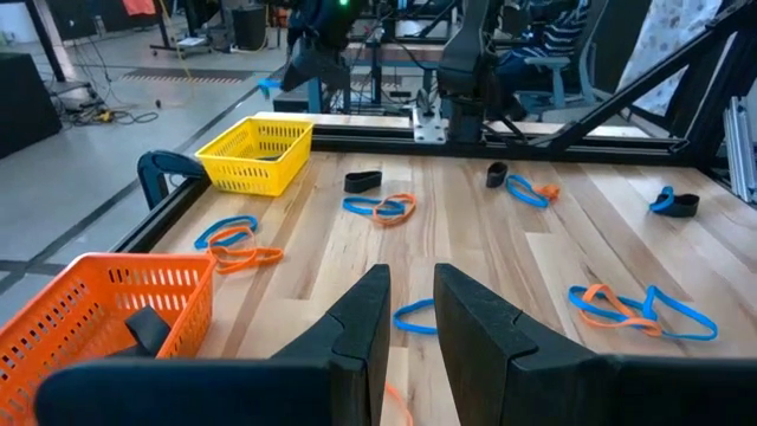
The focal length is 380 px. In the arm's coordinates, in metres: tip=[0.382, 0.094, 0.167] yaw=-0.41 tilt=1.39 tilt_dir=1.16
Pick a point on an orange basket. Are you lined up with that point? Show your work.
Orange basket: at (66, 330)
Going straight down, the gripper lands: below the image
Gap right in the image ≈ -0.247 m
Gap up in the image ≈ 0.115 m
Image right, in the arm's axes = (cos(yaw), sin(yaw)) = (cos(-0.41), sin(-0.41)) = (0.917, -0.399)
Image up, in the arm's axes = (-sin(yaw), cos(yaw)) = (0.399, 0.917)
Move = gap right × image right + gap up × image up = -0.247 × (0.917, -0.399) + 0.115 × (0.399, 0.917) = (-0.181, 0.204) m
Target = tip + move = (0.382, 0.094) + (-0.181, 0.204) = (0.201, 0.298) m
Distance to move = √((-0.181)² + 0.204²) = 0.273 m
Lined up (within 0.02 m)? 0.273 ≥ 0.02, so no
